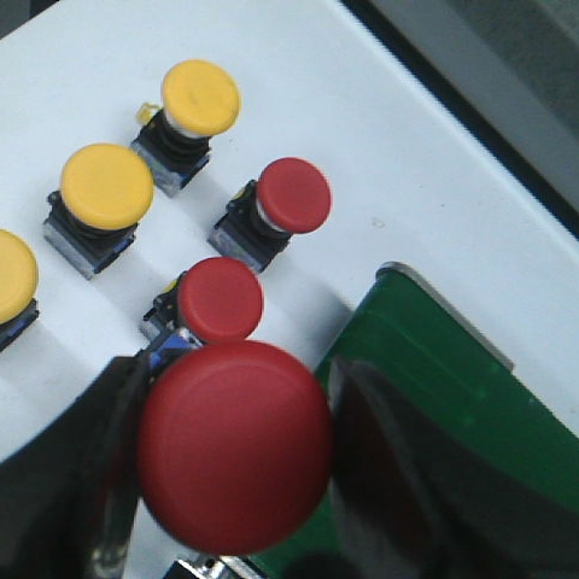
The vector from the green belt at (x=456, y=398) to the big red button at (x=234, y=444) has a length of 0.207 meters.
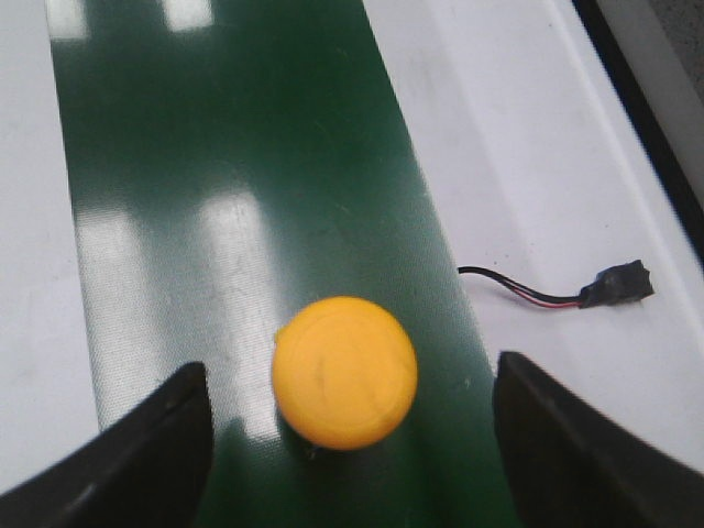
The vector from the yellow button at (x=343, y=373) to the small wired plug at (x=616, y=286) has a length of 0.222 meters.
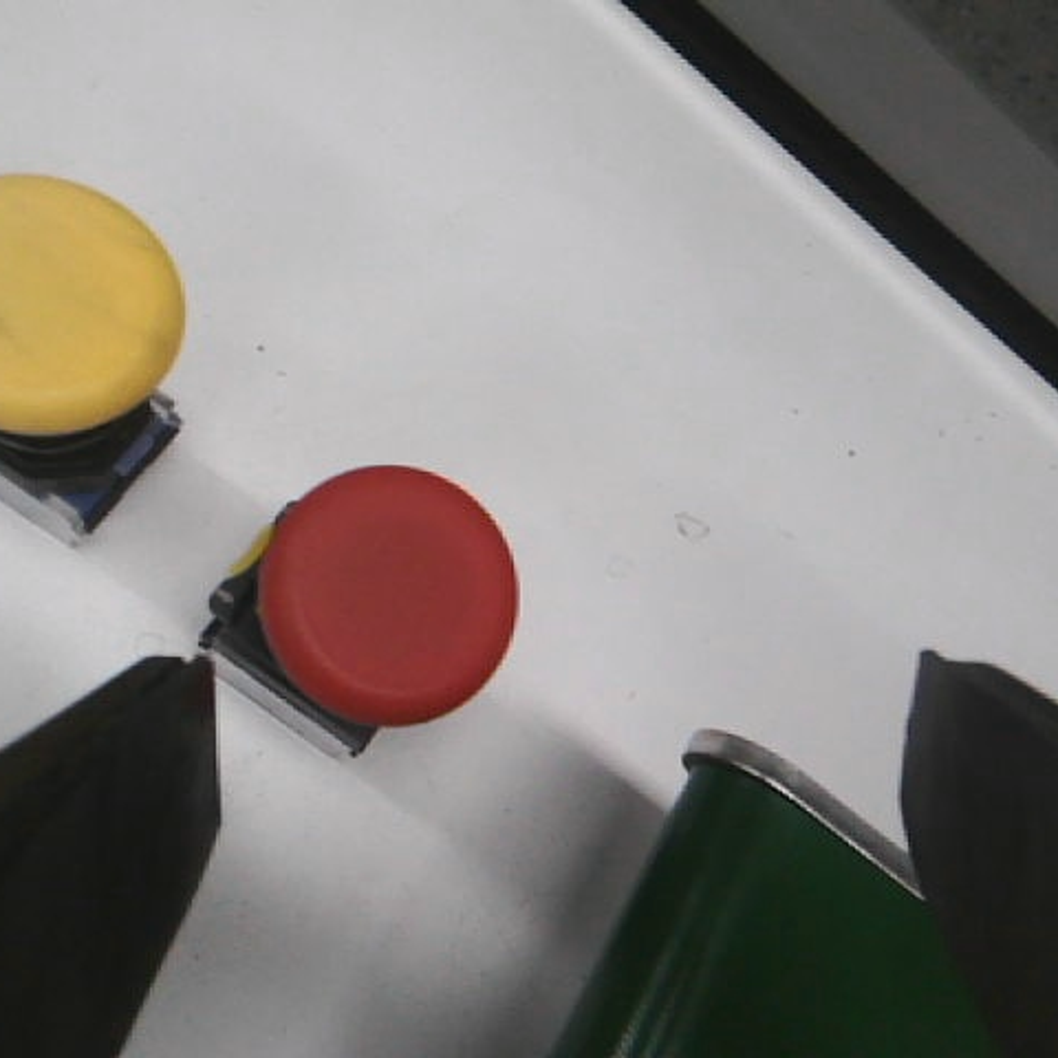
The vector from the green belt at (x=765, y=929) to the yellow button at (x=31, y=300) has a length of 0.145 meters.
